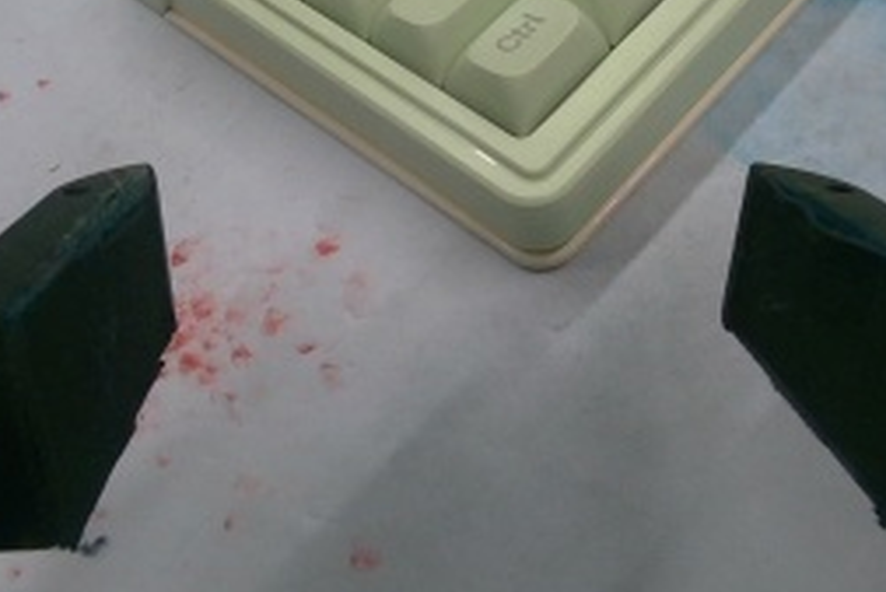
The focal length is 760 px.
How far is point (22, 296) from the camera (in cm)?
7.1
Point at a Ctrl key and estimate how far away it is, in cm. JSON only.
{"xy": [537, 54], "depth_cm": 12.0}
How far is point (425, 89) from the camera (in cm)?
13.0
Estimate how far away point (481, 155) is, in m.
0.124
